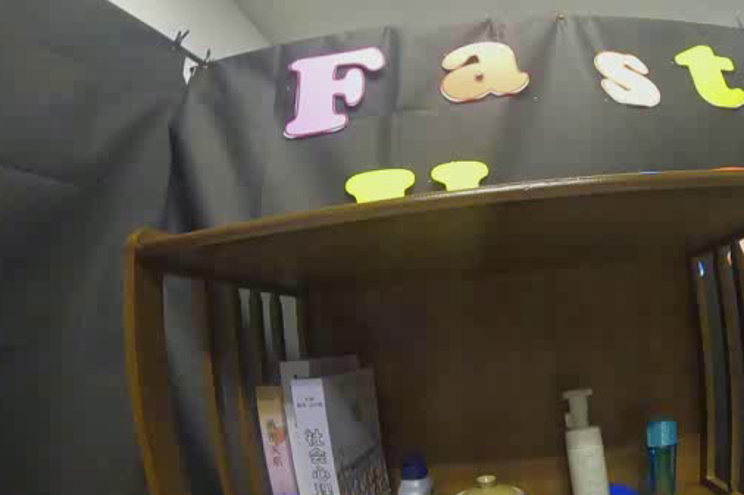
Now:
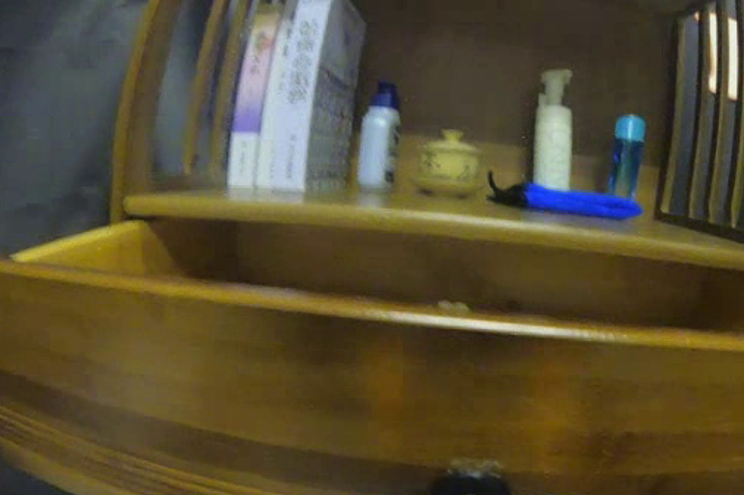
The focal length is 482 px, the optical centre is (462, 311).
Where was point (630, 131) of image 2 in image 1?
[662, 436]
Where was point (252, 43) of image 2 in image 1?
[263, 430]
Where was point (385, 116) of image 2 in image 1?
[418, 488]
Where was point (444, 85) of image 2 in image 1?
[468, 405]
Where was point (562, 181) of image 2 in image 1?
out of view
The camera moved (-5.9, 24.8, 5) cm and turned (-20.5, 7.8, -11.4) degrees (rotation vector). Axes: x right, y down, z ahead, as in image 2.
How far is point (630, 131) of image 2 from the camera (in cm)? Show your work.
In image 1: (662, 436)
Lens distortion: too large to triangulate
Depth by eye: about 50.0 cm
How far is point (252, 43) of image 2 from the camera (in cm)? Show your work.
In image 1: (263, 430)
Lens distortion: too large to triangulate
Depth by eye: about 38.7 cm
